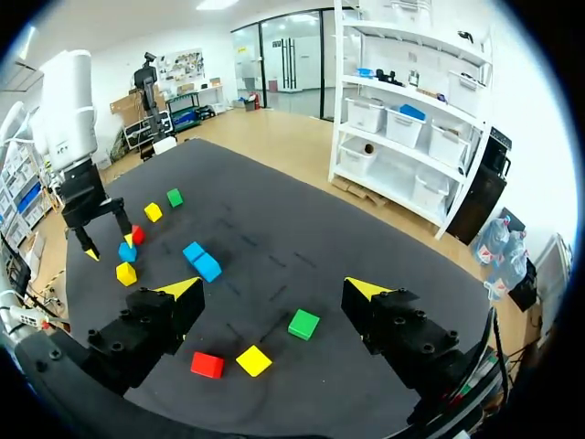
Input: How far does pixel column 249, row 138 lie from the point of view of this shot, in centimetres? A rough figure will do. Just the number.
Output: 254
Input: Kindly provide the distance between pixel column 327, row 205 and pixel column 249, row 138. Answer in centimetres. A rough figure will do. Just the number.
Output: 242
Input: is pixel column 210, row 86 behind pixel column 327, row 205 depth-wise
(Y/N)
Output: Y.
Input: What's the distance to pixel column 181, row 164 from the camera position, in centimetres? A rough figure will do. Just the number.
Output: 60
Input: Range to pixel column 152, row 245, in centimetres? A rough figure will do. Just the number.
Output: 34
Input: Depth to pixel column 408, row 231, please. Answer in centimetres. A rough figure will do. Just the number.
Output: 124
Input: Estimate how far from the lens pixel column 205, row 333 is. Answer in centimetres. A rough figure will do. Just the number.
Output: 22
